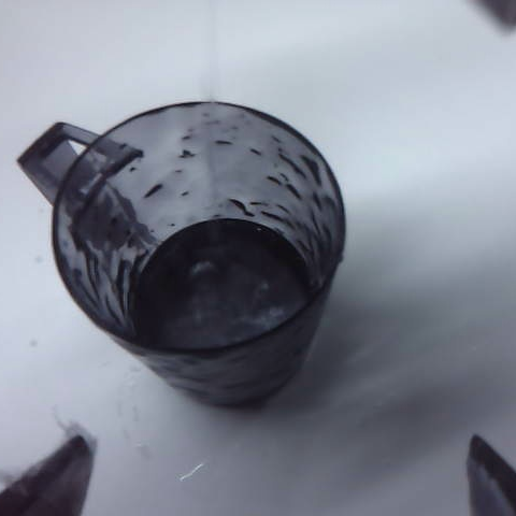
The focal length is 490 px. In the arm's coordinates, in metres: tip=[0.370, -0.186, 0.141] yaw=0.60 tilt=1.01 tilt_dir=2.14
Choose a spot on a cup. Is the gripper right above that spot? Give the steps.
Cup: pixel (217, 280)
Going straight down, the gripper lands at: (282, 490)
Offset right in the image ≈ -0.031 m
Offset up in the image ≈ 0.080 m
Image right, in the arm's axes = (cos(yaw), sin(yaw)) = (cos(0.60), sin(0.60)) = (0.825, 0.565)
Image up, in the arm's axes = (-sin(yaw), cos(yaw)) = (-0.565, 0.825)
Move = offset right * image right + offset up * image up = -0.031 * (0.825, 0.565) + 0.080 * (-0.565, 0.825) = (-0.071, 0.048) m
Goal = tip + move = (0.370, -0.186) + (-0.071, 0.048) = (0.299, -0.138) m
Length of the move = sqrt((-0.071)^2 + 0.048^2) = 0.086 m
Lined up (within 0.02 m)? 0.086 >= 0.02, so no
